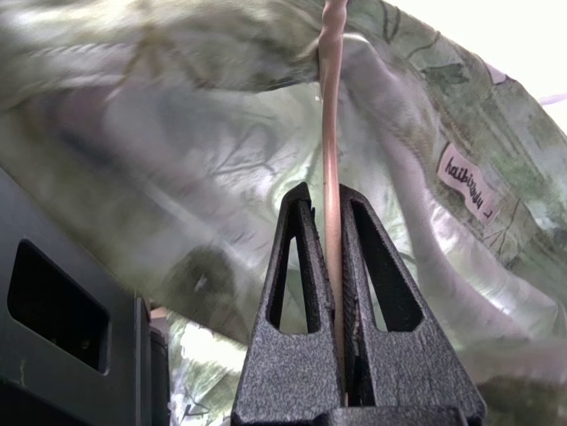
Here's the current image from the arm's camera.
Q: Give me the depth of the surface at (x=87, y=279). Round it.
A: 41 cm
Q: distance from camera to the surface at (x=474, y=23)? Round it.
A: 48 cm
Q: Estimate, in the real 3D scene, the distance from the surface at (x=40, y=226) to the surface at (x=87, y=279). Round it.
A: 8 cm
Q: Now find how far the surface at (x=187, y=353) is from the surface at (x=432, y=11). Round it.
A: 48 cm
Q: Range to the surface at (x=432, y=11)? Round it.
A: 52 cm
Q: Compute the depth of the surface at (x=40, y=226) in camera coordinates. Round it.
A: 35 cm
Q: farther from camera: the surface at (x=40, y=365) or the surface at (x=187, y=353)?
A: the surface at (x=187, y=353)
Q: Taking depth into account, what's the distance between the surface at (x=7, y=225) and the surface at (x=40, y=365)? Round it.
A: 10 cm
